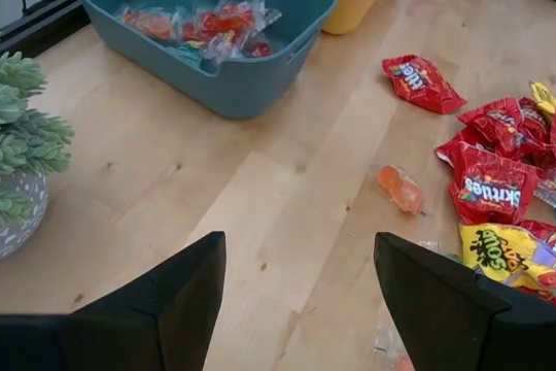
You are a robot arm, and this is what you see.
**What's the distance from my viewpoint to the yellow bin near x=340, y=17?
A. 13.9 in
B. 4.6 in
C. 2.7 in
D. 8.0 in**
A

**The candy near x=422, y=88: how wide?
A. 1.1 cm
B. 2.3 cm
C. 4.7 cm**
C

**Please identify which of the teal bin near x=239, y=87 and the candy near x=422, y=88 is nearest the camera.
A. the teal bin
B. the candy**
A

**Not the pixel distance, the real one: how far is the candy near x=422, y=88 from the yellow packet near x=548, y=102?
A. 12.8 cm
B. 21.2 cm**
A

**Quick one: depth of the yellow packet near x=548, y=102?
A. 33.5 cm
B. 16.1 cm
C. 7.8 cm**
A

